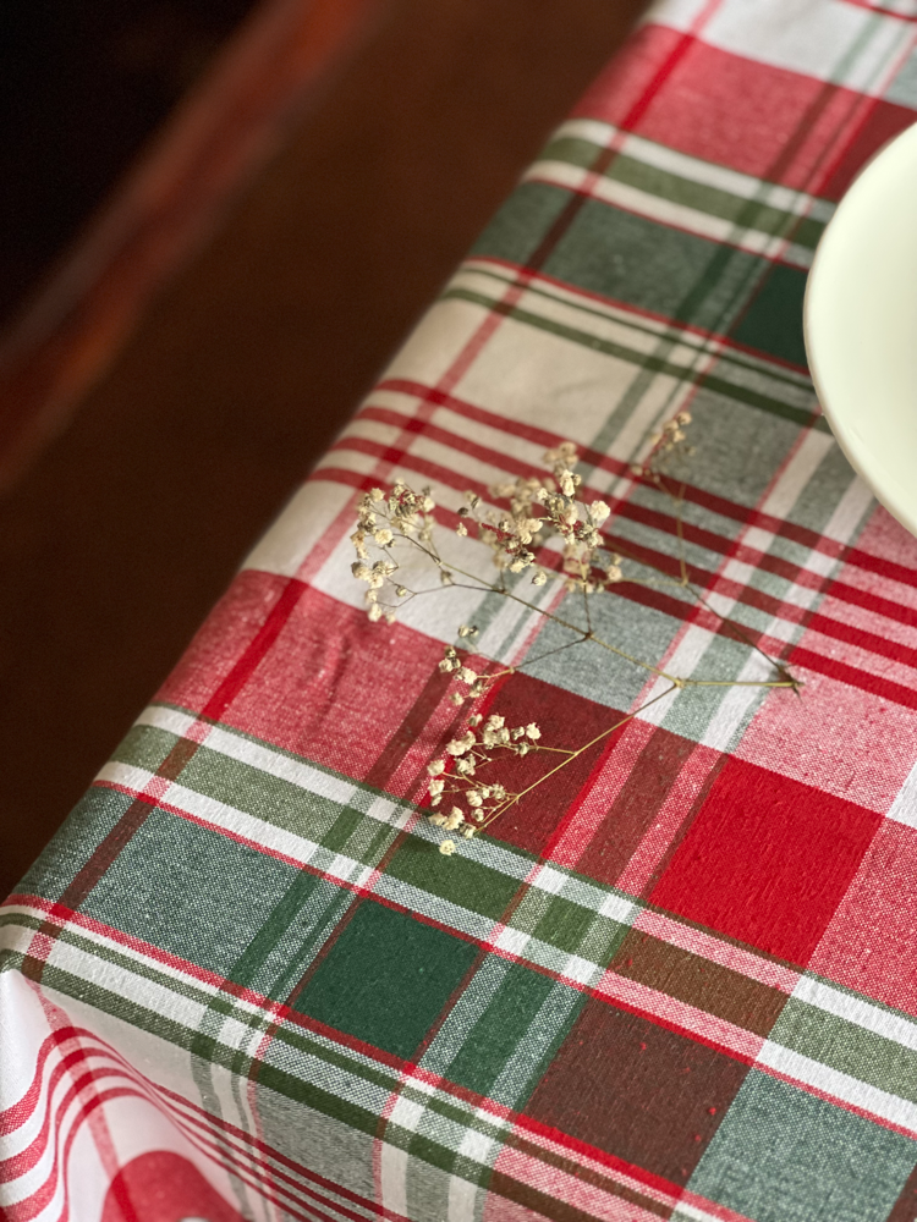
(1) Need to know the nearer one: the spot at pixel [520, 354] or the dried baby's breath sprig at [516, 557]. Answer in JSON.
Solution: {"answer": "dried baby's breath sprig at [516, 557]"}
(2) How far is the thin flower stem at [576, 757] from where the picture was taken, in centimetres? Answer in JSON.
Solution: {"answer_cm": 54.3}
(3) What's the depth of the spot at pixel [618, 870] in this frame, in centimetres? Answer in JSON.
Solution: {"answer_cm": 52.7}
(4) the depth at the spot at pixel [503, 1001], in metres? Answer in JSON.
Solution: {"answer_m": 0.513}
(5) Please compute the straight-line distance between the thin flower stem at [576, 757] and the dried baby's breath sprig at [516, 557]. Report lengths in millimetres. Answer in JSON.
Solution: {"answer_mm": 62}
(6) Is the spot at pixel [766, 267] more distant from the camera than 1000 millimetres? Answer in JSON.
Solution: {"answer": false}
